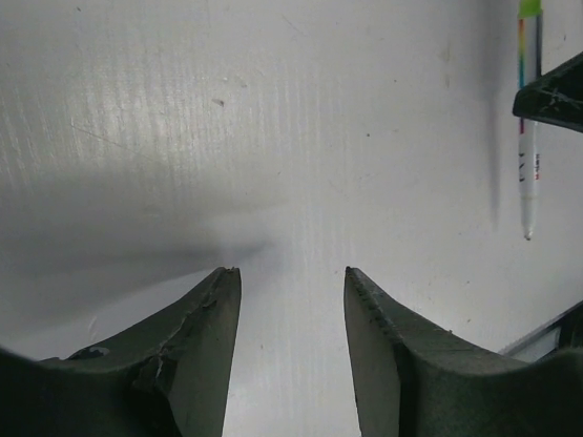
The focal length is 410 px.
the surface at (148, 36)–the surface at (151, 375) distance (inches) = 4.2
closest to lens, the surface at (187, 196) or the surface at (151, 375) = surface at (151, 375)
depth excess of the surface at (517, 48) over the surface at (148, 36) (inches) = 4.1
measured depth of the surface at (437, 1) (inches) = 7.5
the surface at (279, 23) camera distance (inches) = 5.9
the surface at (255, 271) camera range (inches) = 6.6
